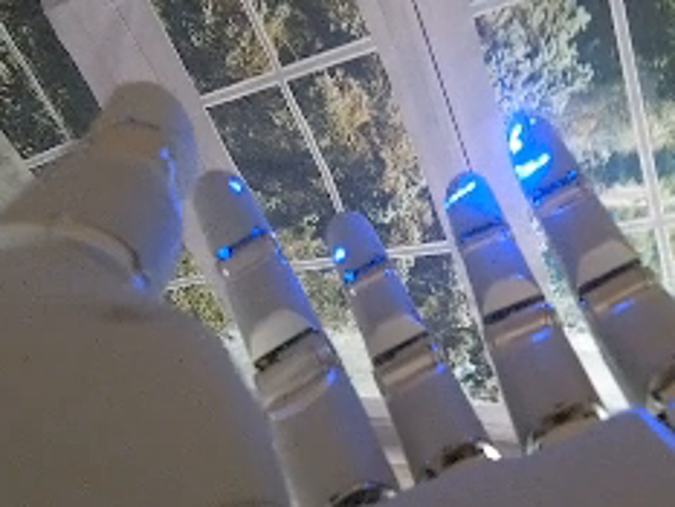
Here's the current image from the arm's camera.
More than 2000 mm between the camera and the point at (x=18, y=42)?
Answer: Nope.
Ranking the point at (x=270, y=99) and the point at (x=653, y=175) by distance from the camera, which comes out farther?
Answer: Looks like the point at (x=270, y=99).
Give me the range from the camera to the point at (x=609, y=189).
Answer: Looks like 532 mm.
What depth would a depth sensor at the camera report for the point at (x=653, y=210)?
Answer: 518 mm, roughly.
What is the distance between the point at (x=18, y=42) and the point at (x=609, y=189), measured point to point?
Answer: About 698 mm apart.
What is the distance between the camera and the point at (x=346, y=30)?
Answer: 604 mm.
